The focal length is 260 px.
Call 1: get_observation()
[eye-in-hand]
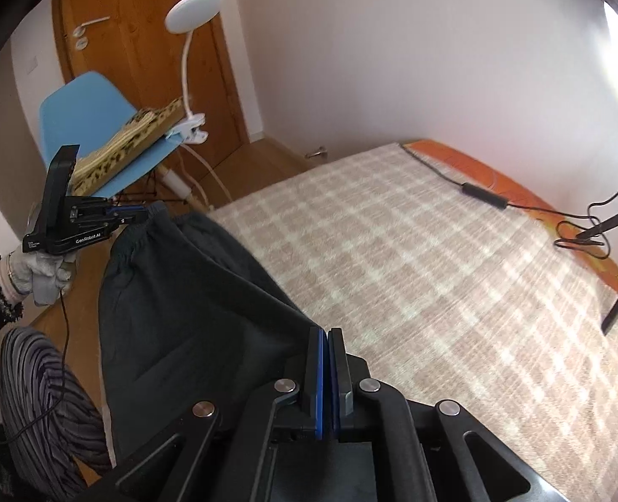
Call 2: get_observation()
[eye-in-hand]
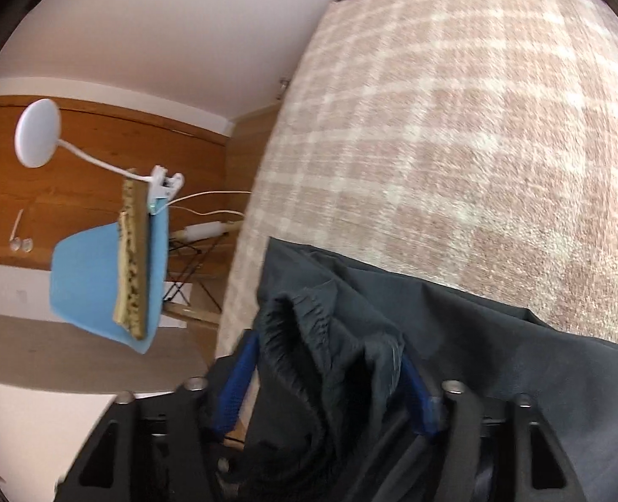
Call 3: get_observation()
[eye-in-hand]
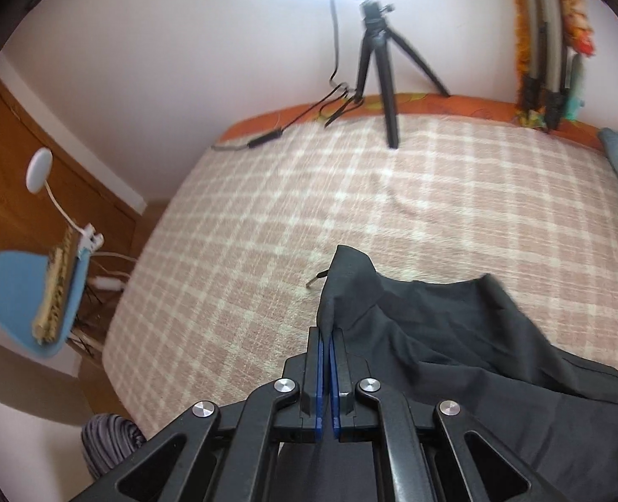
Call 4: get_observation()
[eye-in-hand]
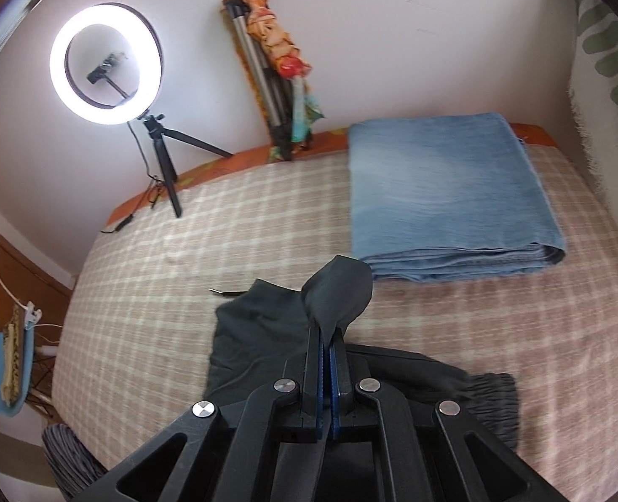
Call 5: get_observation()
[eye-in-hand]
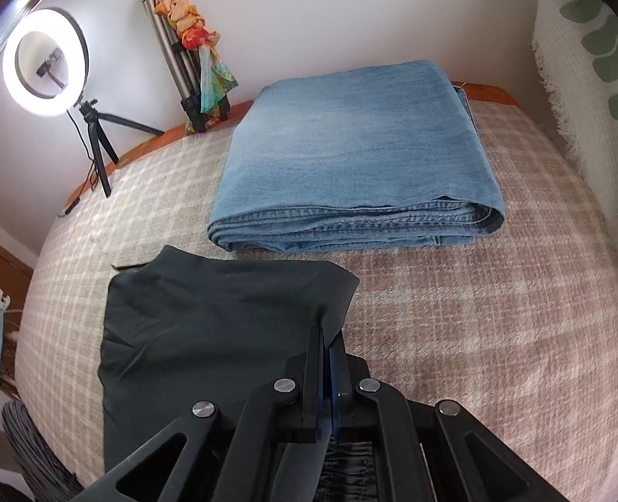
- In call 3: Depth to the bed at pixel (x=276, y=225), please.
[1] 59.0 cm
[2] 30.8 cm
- [2] 30.8 cm
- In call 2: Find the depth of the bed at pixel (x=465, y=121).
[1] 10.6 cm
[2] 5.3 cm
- [1] 10.6 cm
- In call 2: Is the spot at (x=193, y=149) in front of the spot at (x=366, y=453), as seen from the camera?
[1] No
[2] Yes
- [1] No
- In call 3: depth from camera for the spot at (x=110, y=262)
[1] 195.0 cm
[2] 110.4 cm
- [2] 110.4 cm
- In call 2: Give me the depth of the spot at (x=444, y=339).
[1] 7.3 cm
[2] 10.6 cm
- [2] 10.6 cm
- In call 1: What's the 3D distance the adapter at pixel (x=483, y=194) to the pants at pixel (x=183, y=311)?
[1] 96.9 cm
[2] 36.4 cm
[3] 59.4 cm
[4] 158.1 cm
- [2] 36.4 cm
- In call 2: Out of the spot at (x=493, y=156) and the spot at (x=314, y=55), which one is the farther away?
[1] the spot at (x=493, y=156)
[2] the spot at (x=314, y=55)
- [2] the spot at (x=314, y=55)
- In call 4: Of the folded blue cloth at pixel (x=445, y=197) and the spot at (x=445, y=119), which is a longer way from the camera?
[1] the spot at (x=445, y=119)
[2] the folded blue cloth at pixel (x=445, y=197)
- [1] the spot at (x=445, y=119)
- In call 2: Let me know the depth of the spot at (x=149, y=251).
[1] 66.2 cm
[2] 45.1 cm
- [2] 45.1 cm
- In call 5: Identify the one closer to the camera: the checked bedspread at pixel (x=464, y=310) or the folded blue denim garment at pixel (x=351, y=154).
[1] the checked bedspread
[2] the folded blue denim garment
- [1] the checked bedspread
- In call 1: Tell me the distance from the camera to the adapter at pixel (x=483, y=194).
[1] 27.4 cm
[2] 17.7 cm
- [1] 27.4 cm
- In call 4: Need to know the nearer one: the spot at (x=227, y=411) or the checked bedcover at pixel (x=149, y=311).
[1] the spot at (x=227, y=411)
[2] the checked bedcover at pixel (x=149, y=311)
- [1] the spot at (x=227, y=411)
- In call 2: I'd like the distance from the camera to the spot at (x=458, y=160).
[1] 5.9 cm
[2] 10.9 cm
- [2] 10.9 cm
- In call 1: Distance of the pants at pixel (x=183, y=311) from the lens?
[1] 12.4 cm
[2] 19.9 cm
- [2] 19.9 cm
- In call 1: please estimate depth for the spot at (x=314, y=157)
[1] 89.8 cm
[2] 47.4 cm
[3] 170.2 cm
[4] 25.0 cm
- [1] 89.8 cm
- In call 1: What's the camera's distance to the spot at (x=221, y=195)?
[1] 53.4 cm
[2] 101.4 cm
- [2] 101.4 cm
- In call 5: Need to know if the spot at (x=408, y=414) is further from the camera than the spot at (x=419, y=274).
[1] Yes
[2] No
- [2] No
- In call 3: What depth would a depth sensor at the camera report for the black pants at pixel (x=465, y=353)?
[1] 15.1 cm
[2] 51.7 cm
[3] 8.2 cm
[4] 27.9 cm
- [1] 15.1 cm
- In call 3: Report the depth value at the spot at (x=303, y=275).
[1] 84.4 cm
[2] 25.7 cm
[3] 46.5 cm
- [2] 25.7 cm
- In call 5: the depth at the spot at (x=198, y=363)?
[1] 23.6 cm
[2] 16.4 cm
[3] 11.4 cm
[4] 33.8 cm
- [2] 16.4 cm
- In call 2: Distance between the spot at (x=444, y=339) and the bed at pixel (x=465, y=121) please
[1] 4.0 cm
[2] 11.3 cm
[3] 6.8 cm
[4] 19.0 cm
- [2] 11.3 cm
